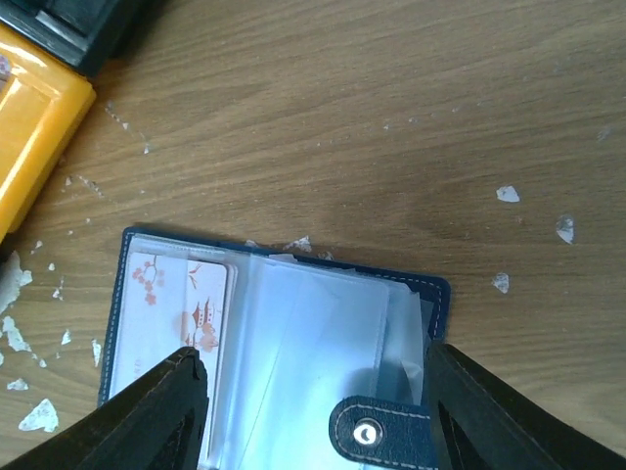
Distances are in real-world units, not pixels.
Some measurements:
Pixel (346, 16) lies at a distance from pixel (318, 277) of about 110 mm.
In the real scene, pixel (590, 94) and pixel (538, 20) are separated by 33 mm, point to point.
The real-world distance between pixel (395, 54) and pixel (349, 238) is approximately 76 mm.
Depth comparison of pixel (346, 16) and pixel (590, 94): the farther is pixel (346, 16).
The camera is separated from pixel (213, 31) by 186 mm.
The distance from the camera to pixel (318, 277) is 146 mm.
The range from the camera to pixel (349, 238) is 155 mm.
